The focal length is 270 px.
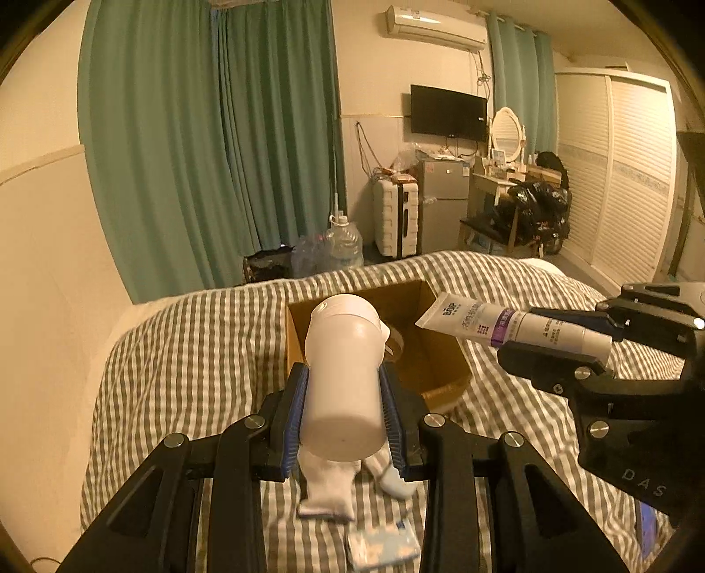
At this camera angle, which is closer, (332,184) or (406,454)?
(406,454)

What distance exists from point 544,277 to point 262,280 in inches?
67.52

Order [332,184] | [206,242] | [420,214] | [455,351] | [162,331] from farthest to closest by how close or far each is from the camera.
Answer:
[332,184] → [420,214] → [206,242] → [162,331] → [455,351]

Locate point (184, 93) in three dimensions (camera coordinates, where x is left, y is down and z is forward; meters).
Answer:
(0.870, -1.157, 0.975)

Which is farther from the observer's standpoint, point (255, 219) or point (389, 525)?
point (255, 219)

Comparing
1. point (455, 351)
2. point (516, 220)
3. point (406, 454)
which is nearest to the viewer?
point (406, 454)

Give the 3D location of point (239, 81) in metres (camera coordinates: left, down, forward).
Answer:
(0.811, -1.749, 1.505)

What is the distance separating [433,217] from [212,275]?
160.7 centimetres

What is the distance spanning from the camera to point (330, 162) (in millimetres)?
2052

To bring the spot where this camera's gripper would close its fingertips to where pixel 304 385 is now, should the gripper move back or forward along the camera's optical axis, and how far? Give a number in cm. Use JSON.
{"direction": "back", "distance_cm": 2.3}

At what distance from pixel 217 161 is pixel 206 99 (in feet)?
1.648

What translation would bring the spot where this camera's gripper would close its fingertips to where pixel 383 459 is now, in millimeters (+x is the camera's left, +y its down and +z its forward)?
(-50, 153, 153)

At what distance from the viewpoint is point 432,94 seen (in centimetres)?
160.2

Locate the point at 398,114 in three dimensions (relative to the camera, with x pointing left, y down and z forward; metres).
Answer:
(-0.459, -1.513, 1.777)

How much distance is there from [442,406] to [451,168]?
1.914 meters

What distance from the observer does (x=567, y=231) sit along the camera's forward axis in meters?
1.125

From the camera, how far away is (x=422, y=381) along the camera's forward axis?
1.291ft

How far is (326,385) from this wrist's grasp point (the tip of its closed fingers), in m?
0.028

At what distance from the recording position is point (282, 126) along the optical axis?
5.898 feet

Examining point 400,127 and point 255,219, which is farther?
point 255,219

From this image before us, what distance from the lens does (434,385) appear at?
1.262ft

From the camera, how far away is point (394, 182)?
172.9 centimetres

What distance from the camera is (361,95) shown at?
1.683m

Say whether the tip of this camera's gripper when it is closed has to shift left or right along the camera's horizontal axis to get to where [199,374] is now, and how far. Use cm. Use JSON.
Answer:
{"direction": "left", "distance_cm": 22.5}

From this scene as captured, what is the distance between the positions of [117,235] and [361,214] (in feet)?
6.273

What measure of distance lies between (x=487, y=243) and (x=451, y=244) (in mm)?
348

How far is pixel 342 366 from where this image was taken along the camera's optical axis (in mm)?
112
